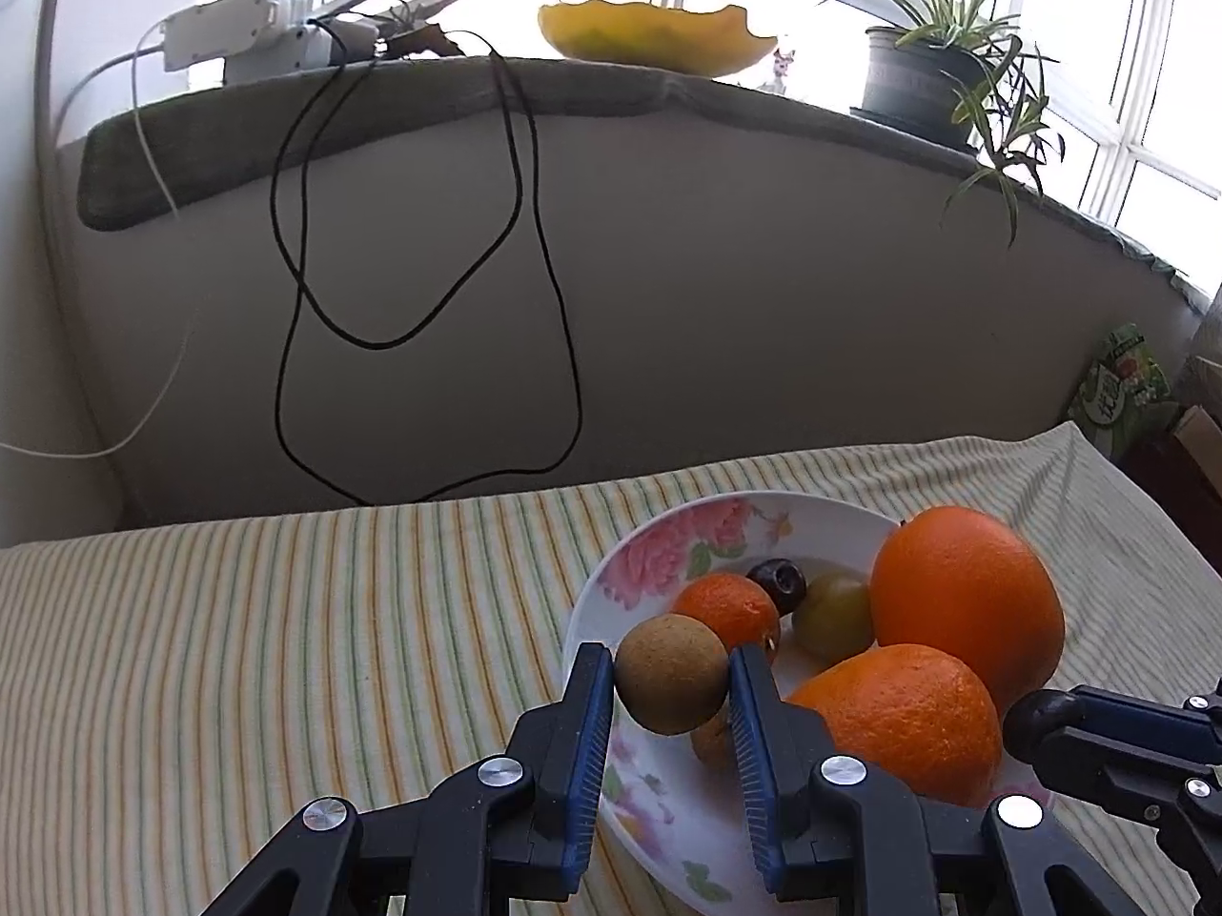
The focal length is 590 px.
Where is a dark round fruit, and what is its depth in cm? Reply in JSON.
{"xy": [775, 575], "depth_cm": 21.1}
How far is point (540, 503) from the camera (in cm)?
26.1
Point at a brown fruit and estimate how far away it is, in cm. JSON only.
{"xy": [669, 661], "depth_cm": 11.4}
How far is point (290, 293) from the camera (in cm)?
31.5
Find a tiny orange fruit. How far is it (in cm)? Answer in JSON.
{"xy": [732, 605], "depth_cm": 18.0}
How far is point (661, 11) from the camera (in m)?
0.300
